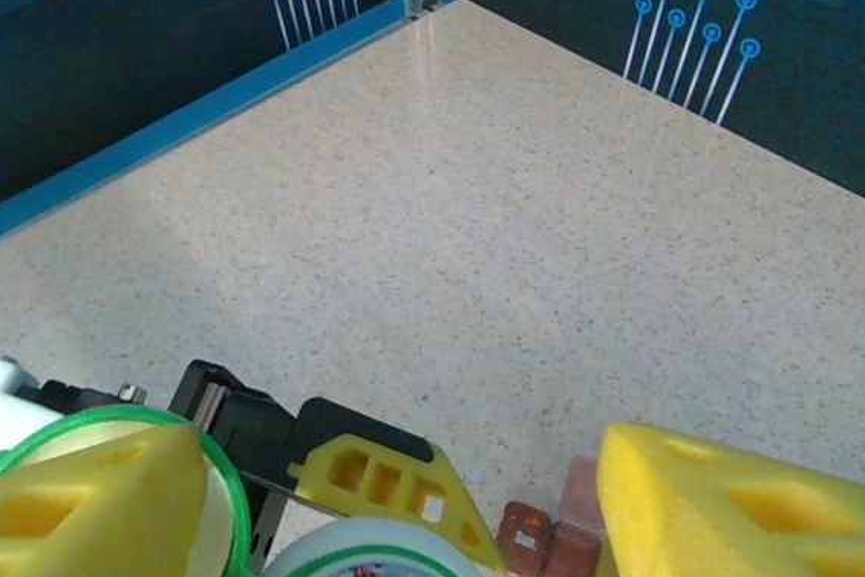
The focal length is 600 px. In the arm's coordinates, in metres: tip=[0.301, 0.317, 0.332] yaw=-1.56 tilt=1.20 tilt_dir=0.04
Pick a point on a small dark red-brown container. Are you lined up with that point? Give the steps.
Small dark red-brown container: pixel (541, 541)
Spot straight below the gripper: (413, 523)
Offset right in the image ≈ 0.061 m
Offset up in the image ≈ 0.063 m, after correcting for the viewing angle (in raw pixels, the point is below the landing spot)
Image right, in the arm's axes = (cos(yaw), sin(yaw)) = (cos(-1.56), sin(-1.56)) = (0.011, -1.000)
Image up, in the arm's axes = (-sin(yaw), cos(yaw)) = (1.000, 0.011)
Move = offset right * image right + offset up * image up = 0.061 * (0.011, -1.000) + 0.063 * (1.000, 0.011) = (0.064, -0.060) m
Goal = tip + move = (0.301, 0.317) + (0.064, -0.060) = (0.365, 0.257) m
Length of the move = sqrt(0.064^2 + (-0.060)^2) = 0.088 m
Lined up (within 0.02 m)? 0.088 >= 0.02, so no
